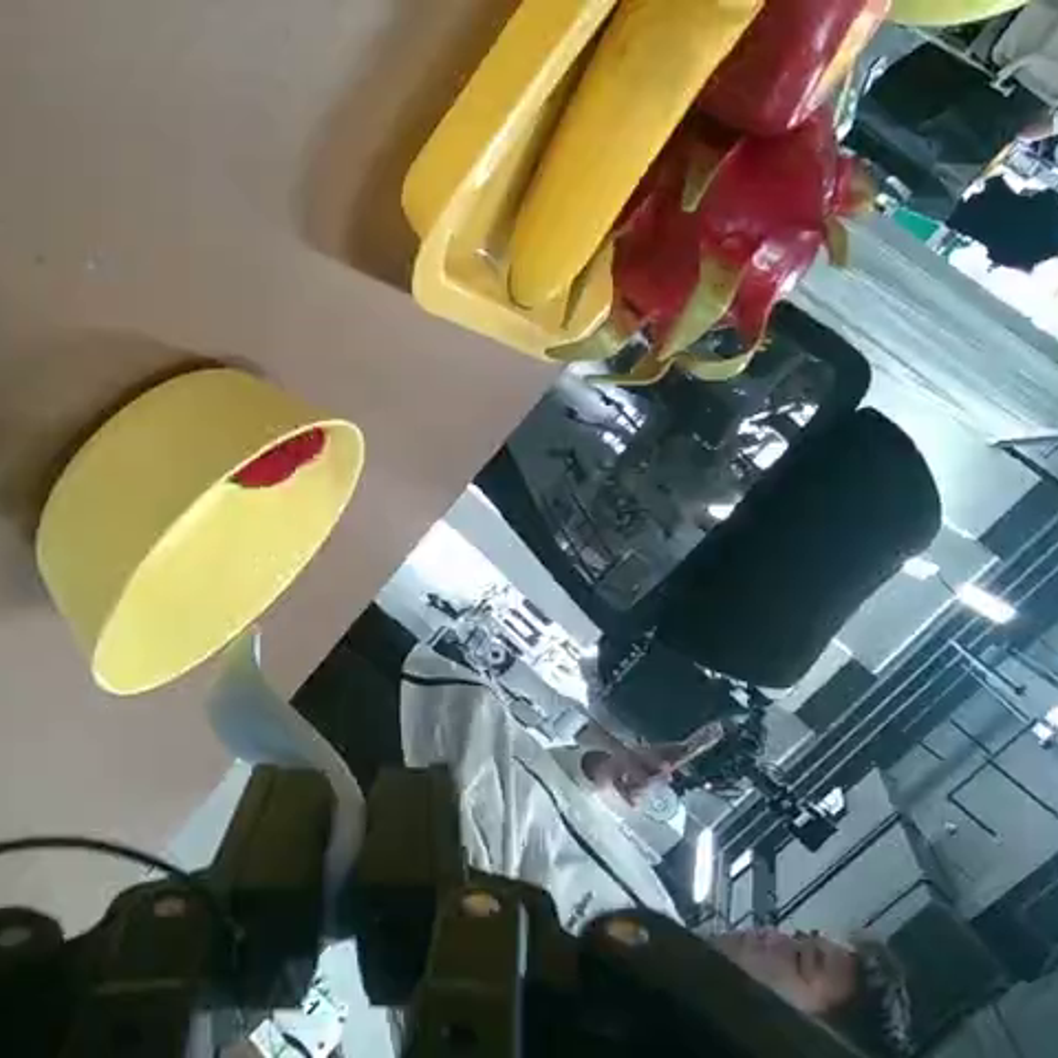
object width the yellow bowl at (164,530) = 9.6 cm.
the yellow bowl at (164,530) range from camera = 22.9 cm.
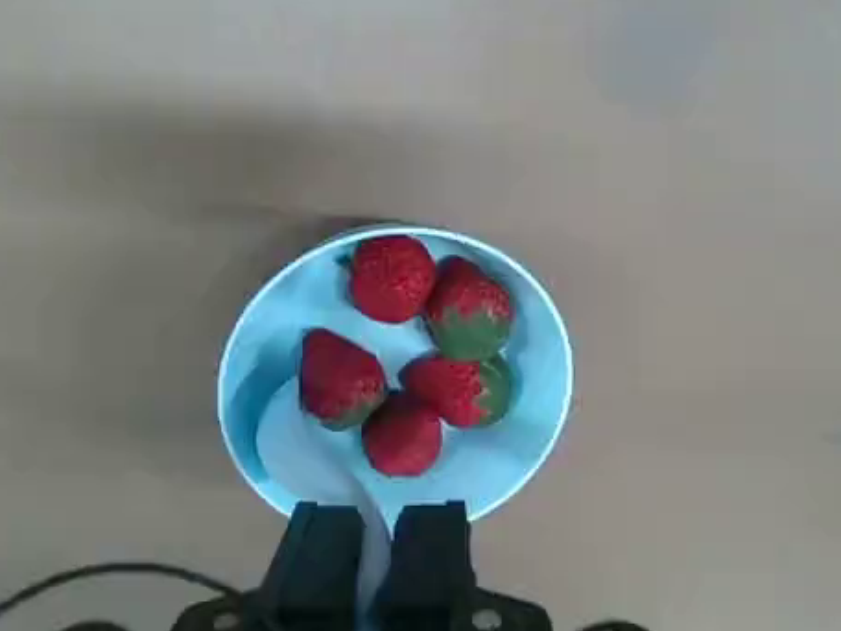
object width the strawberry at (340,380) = 3.1 cm.
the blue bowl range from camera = 27.3 cm.
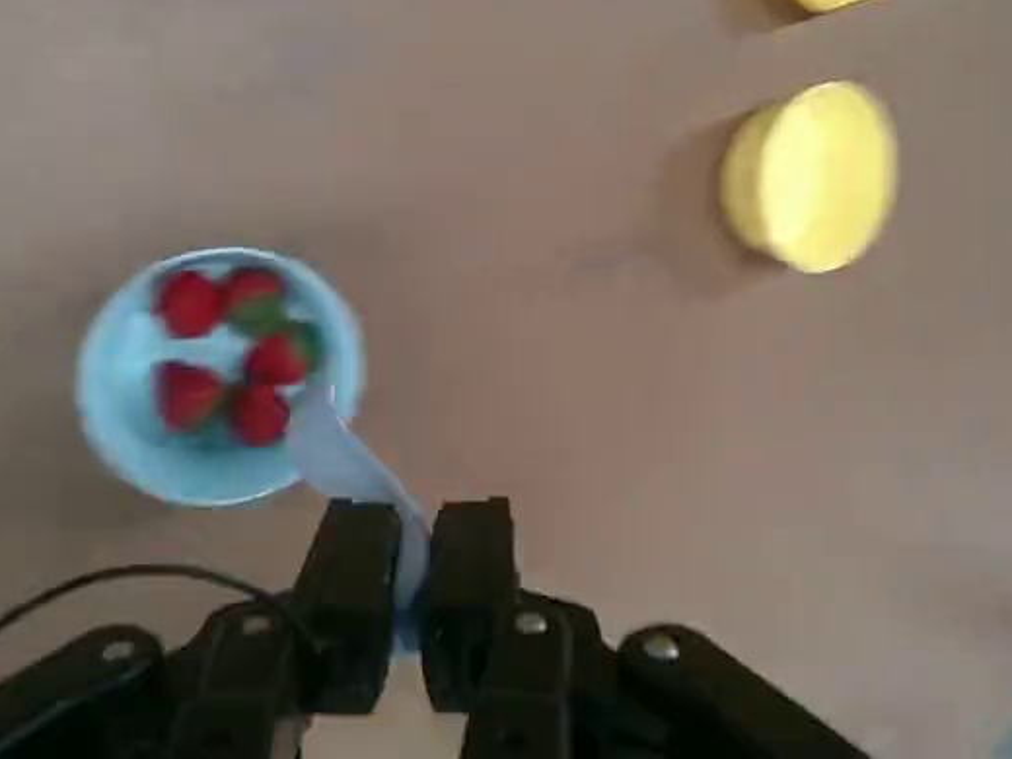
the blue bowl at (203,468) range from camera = 35.8 cm.
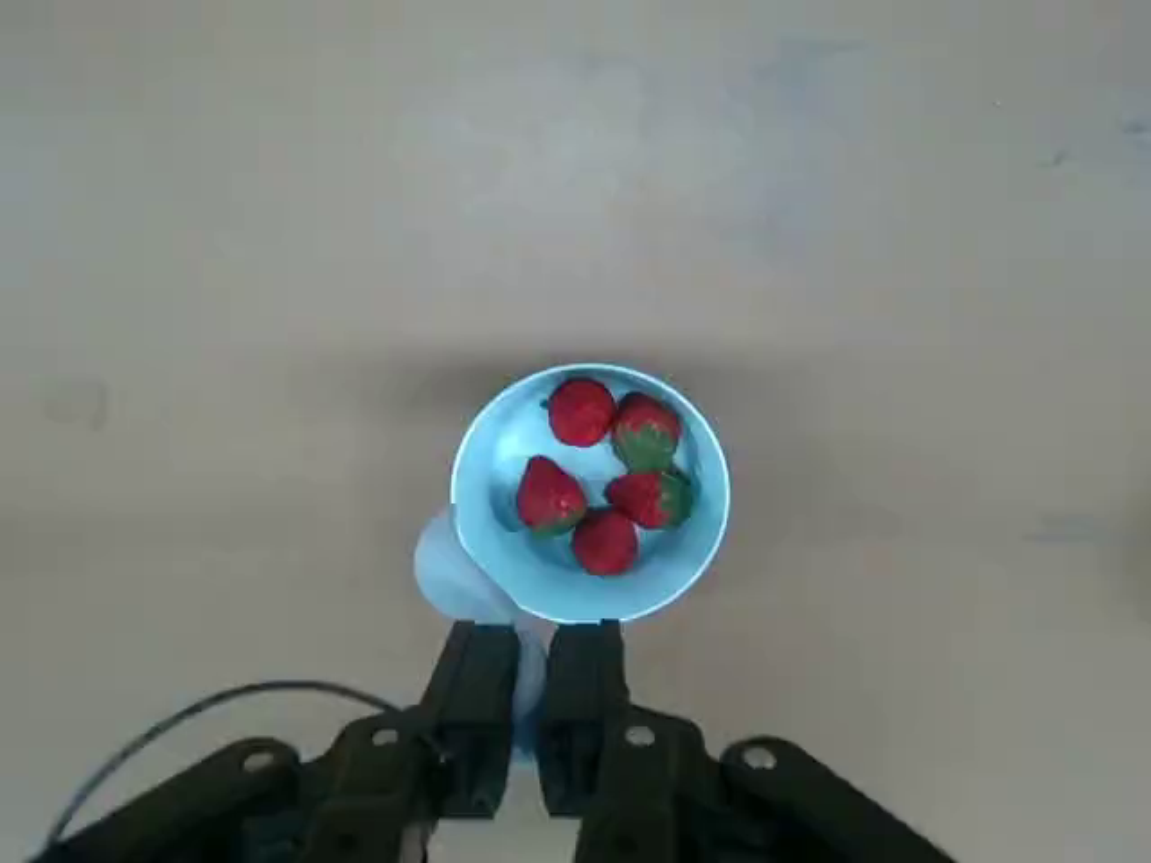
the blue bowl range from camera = 33.0 cm.
